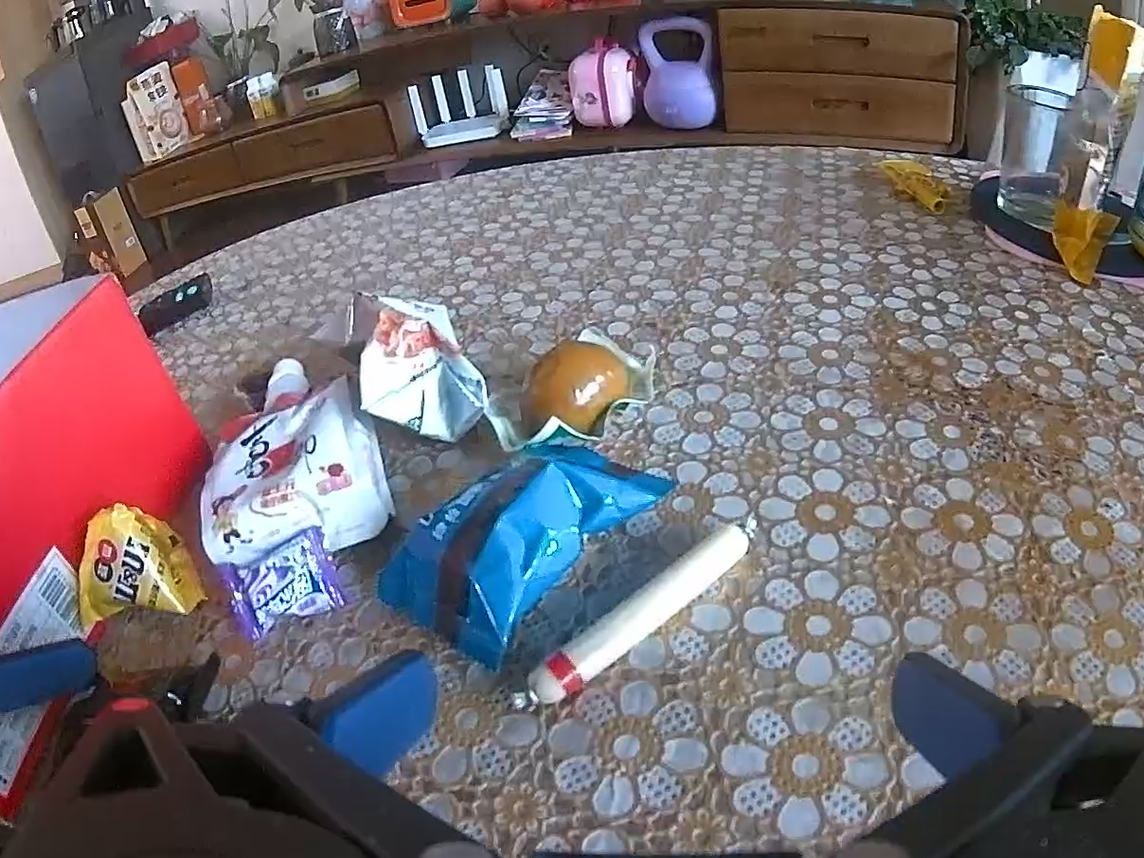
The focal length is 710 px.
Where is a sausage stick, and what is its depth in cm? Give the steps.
Pixel: (646, 616)
Endpoints: (534, 697), (746, 533)
Size in the image = √((746 − 534)² + (697 − 533)²) = 268 px
Real size ≈ 8.1 cm
Distance from the camera = focal length × real size / size in the image = 710 × 8.1 / 268 = 21.5 cm
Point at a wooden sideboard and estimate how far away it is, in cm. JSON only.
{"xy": [835, 72], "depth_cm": 125.4}
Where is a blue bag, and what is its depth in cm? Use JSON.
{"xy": [513, 550], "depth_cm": 19.5}
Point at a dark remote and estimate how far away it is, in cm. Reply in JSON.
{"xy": [177, 299], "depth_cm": 40.5}
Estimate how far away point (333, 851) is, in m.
0.053
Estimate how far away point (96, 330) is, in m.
0.215
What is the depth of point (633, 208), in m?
0.419
